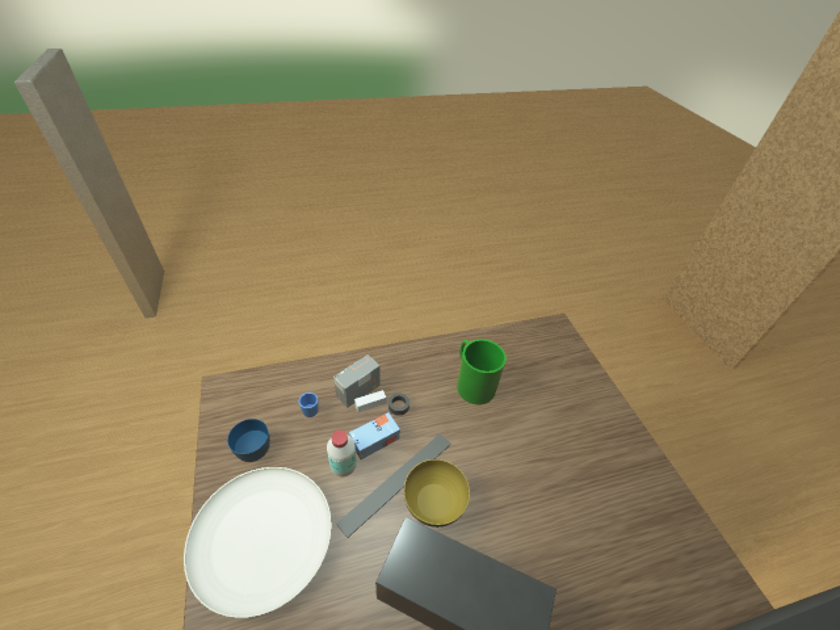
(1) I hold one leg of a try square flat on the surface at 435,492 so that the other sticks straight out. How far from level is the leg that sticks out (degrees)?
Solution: 90
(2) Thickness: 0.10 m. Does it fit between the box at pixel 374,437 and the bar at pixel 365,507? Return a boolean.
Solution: False
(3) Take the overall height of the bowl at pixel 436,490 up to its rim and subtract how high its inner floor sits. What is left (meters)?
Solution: 0.05
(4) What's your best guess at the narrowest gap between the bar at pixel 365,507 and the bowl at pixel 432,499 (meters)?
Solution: 0.02
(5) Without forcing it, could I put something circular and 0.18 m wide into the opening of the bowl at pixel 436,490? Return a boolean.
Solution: False
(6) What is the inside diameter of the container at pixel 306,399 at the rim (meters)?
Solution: 0.04
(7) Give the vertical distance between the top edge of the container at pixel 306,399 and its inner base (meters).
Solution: 0.04
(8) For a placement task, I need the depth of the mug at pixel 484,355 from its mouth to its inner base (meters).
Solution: 0.12
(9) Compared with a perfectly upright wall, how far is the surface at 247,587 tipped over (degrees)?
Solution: 89
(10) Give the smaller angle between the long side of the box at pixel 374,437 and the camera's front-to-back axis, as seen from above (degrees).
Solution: 54
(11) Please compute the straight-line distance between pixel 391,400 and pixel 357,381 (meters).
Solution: 0.09
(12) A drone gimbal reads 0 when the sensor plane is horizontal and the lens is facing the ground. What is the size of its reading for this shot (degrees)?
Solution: 45
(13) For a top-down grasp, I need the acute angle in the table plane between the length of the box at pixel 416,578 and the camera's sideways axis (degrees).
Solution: 24
